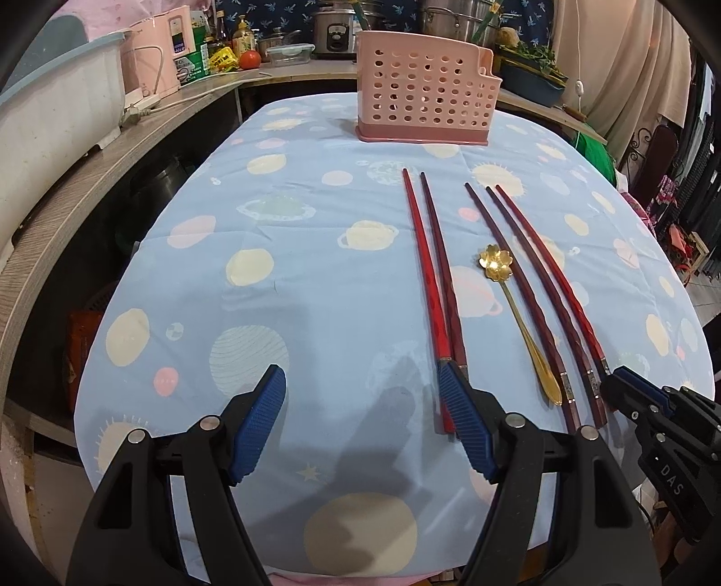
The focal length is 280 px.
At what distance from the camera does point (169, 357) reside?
0.138 metres

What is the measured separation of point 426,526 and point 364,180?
10.52 inches

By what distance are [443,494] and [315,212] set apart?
0.211 m

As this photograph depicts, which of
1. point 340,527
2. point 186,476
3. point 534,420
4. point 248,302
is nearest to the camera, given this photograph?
point 186,476

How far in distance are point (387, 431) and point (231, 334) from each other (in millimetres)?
103

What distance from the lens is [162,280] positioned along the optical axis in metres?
0.173

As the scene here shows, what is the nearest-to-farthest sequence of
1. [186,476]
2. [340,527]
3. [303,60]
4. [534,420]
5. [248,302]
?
[186,476] < [340,527] < [534,420] < [248,302] < [303,60]

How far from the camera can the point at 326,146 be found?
0.965ft

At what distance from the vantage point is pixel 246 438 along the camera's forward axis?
0.237ft

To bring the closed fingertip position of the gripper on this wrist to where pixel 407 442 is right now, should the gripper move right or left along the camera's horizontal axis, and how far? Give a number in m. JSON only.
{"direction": "right", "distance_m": 0.023}

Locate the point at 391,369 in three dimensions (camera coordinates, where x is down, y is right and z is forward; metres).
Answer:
(0.041, 0.016, 0.142)

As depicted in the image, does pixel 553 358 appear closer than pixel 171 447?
No

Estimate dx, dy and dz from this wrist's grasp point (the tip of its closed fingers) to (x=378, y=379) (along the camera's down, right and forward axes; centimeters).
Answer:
(1.0, 0.9, 0.8)

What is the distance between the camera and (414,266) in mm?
185

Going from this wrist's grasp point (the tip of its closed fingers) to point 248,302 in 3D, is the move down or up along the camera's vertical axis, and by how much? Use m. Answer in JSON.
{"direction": "up", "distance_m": 0.028}

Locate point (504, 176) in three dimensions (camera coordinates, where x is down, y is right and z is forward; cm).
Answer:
(-13.2, 16.3, 26.6)

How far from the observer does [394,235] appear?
20.2 cm

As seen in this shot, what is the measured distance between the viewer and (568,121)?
524mm

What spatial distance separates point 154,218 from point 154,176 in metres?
0.086

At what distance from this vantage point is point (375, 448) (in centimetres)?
11.7

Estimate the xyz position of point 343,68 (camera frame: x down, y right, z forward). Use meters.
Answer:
(-0.579, -0.047, 0.542)

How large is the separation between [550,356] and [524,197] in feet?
0.606

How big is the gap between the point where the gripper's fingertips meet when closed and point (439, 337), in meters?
0.048

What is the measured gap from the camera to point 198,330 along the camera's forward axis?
150mm

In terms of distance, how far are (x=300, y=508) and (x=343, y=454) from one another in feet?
0.116

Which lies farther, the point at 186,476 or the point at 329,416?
the point at 329,416

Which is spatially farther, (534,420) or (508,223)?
(508,223)
